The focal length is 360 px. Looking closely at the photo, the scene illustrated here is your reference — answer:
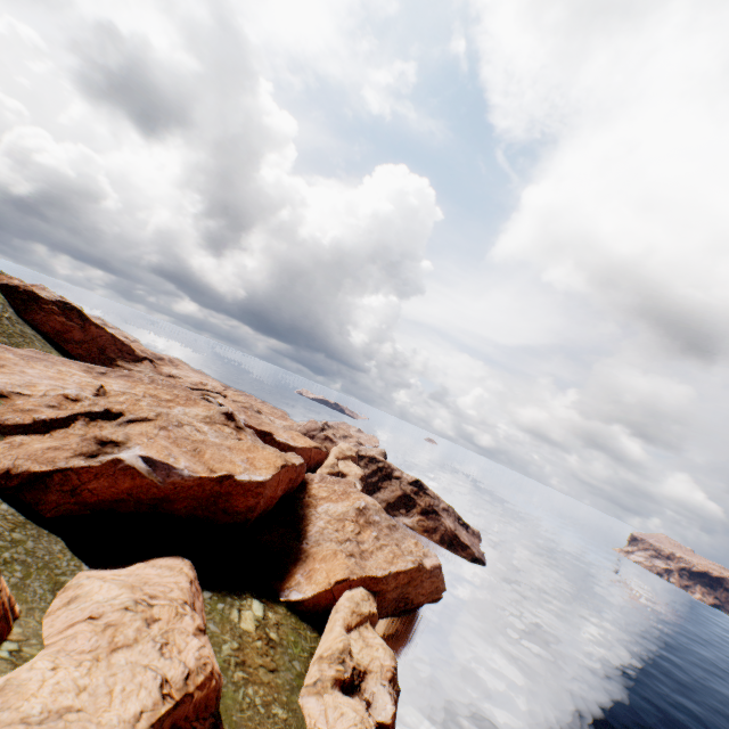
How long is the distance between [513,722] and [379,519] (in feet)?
83.6

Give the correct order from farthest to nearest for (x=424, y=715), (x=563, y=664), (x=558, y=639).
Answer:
(x=558, y=639) > (x=563, y=664) > (x=424, y=715)

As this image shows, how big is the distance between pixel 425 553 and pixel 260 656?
26.7 m

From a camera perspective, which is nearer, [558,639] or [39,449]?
[39,449]

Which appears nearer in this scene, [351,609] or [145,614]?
[145,614]

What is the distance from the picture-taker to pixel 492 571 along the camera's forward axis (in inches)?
3017

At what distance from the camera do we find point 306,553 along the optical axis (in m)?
44.2

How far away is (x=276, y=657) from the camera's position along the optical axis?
29562 mm

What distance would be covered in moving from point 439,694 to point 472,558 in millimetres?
43387

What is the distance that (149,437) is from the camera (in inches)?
1400

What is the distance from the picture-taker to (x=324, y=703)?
26812 millimetres

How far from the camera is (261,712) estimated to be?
23922mm

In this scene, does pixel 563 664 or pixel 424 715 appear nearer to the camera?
pixel 424 715

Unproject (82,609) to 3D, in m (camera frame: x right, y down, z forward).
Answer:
(-15.84, 13.79, 20.48)

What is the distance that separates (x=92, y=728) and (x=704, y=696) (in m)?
92.8

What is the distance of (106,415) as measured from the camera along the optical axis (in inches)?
1545

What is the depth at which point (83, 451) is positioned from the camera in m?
30.2

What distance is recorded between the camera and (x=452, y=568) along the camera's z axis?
6881 centimetres

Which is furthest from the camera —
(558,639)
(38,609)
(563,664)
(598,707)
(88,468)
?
(558,639)

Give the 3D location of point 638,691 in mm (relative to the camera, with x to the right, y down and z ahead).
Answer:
(40420, 48319, 53781)

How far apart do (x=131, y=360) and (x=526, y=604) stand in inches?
3546

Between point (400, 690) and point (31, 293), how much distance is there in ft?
247

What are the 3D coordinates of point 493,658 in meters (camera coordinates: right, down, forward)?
(16.44, 37.44, 46.34)
